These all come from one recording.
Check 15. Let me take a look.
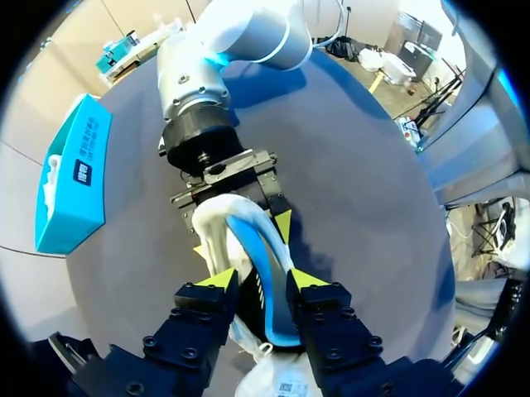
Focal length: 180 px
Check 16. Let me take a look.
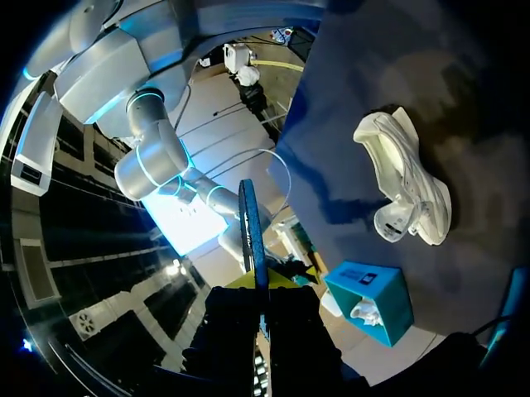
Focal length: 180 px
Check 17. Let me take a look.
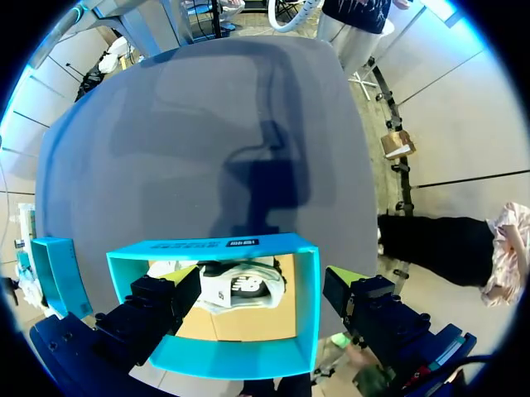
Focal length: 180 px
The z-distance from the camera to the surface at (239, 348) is 0.328 m.
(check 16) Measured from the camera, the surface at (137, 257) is 3.688 m away.
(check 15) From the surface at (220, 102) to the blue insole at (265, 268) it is 0.194 m.
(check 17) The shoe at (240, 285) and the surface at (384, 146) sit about 1.568 m from each other.
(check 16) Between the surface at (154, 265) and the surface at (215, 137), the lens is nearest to the surface at (215, 137).
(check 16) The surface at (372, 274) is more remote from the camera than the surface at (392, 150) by 0.228 m.
